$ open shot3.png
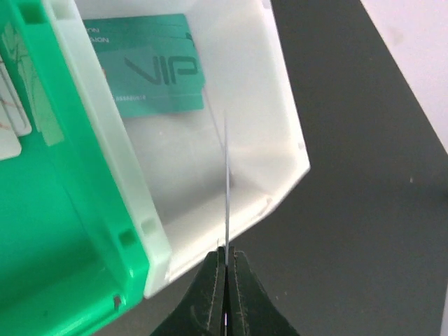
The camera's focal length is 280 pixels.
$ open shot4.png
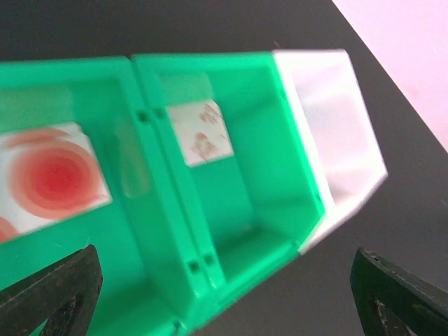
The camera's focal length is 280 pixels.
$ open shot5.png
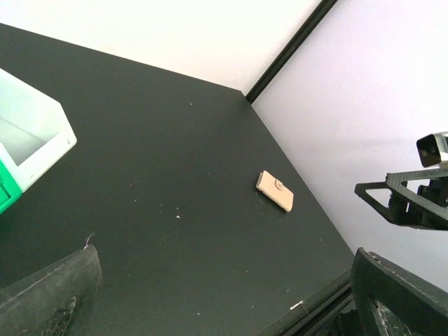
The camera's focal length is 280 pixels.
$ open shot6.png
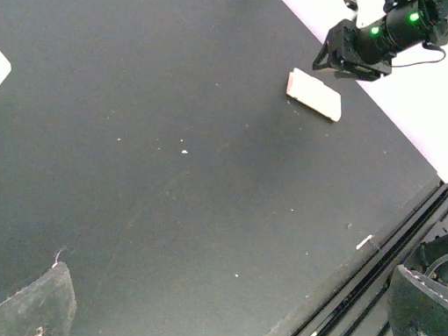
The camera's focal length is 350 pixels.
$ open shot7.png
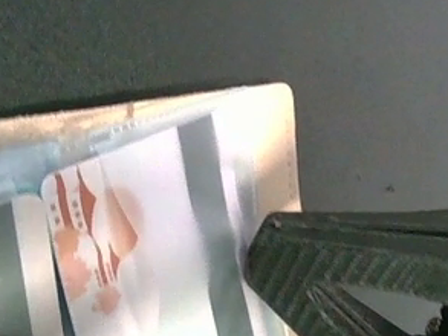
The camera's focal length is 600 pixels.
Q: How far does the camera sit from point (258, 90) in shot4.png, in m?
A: 0.23
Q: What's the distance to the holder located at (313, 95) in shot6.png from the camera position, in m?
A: 0.61
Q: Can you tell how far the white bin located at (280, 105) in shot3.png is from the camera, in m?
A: 0.17
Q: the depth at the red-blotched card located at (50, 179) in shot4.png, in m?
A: 0.18
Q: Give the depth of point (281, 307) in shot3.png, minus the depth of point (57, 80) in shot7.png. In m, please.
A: 0.18
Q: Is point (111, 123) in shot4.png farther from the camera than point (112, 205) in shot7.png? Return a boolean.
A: true
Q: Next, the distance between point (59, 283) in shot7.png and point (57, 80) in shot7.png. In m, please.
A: 0.03
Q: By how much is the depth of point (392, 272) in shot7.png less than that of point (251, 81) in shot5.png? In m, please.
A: 0.91
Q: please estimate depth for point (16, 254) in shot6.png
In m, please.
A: 0.29
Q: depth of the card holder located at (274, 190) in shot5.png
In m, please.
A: 0.70
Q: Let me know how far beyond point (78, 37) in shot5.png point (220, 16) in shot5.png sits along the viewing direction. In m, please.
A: 0.12
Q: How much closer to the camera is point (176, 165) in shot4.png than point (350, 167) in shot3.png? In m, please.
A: 0.21
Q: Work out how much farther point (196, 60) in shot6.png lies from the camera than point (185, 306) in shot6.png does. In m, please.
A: 0.22
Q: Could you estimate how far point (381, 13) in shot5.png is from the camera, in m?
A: 0.76
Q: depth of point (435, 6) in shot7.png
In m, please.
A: 0.24
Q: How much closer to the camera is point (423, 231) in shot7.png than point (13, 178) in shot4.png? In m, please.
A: 0.04
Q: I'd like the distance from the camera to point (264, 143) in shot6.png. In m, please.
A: 0.50
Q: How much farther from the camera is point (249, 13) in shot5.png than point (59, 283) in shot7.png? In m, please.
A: 0.69
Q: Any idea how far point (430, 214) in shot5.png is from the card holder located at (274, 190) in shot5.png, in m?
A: 0.41
